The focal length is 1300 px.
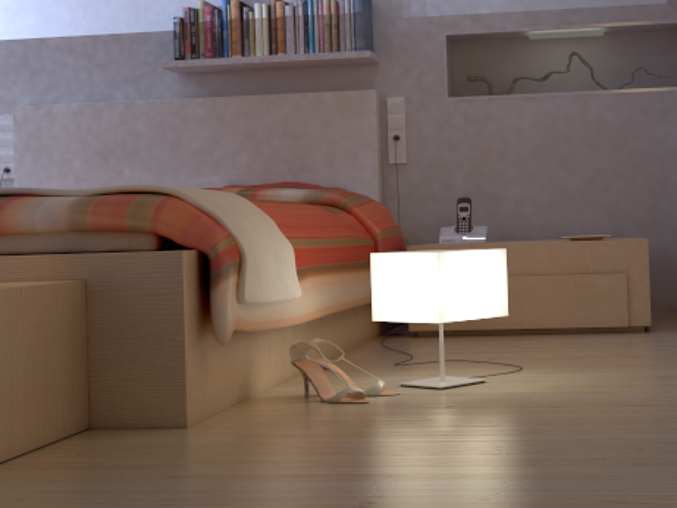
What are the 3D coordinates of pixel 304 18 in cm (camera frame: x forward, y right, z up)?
(551, -14, 100)

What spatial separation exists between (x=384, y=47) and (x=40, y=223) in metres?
3.05

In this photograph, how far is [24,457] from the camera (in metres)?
2.40

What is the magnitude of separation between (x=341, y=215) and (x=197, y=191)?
1.52 meters

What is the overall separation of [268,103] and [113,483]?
12.1 ft

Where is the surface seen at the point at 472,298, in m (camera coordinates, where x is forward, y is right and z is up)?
(3.15, 0.32, -0.11)

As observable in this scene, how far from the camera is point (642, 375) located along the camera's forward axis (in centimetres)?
326

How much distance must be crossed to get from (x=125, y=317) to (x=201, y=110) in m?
3.11

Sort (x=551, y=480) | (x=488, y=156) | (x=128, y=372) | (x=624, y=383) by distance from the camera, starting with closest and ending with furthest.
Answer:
(x=551, y=480), (x=128, y=372), (x=624, y=383), (x=488, y=156)

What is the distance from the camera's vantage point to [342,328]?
4.17 m

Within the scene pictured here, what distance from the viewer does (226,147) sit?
569 cm

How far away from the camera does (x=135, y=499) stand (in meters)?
1.97

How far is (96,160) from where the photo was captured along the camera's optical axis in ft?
19.1

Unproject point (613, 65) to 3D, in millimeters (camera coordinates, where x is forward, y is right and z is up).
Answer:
(5728, 1227, 843)

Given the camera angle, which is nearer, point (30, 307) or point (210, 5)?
point (30, 307)

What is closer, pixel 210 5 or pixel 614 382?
pixel 614 382

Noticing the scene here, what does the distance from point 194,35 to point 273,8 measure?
363 mm

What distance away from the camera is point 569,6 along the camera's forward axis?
547 cm

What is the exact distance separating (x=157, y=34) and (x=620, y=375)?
325 centimetres

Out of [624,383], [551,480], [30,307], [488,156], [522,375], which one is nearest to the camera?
[551,480]

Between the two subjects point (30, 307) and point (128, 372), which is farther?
point (128, 372)

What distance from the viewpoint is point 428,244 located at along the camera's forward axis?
5113 mm

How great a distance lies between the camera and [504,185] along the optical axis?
554 centimetres
